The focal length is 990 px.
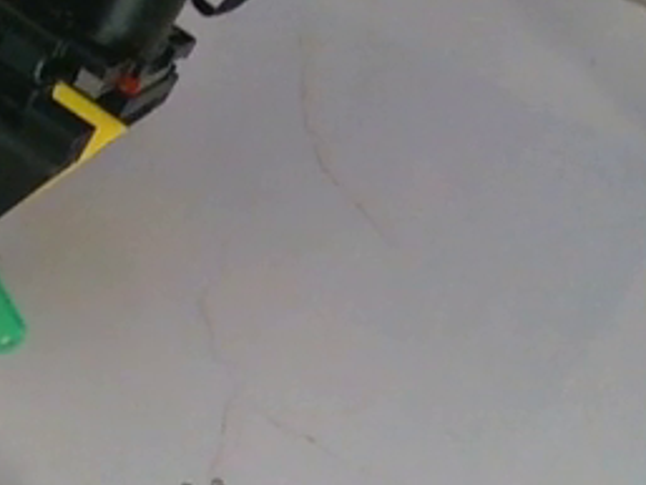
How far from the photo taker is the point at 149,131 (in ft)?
1.646

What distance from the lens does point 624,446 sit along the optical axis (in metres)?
0.427

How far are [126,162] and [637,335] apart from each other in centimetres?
25.2

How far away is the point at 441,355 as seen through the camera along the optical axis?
439 millimetres

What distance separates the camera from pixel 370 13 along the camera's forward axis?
623mm

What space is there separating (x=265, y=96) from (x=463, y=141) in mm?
110

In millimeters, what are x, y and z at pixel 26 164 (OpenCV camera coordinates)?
(-98, -26, 317)

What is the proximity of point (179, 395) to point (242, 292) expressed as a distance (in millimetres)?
64

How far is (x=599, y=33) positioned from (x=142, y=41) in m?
0.416

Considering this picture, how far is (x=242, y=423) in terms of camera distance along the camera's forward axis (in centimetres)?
39.2

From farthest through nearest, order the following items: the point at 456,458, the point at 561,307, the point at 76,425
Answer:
the point at 561,307 > the point at 456,458 > the point at 76,425

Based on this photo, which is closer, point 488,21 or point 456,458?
point 456,458

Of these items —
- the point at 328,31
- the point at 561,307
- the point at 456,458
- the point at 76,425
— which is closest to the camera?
the point at 76,425

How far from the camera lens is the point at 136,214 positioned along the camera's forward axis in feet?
1.508

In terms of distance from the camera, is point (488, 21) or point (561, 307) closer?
point (561, 307)

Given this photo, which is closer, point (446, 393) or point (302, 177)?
point (446, 393)

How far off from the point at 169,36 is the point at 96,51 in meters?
0.047

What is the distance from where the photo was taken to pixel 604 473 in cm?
41.5

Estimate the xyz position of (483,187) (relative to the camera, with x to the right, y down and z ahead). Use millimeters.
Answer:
(81, -29, 525)

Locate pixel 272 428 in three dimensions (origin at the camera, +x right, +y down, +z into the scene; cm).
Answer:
(-2.1, 7.3, 39.3)

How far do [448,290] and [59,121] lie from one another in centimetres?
21.9

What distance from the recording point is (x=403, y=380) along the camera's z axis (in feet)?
1.396

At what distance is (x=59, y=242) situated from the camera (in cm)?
43.6
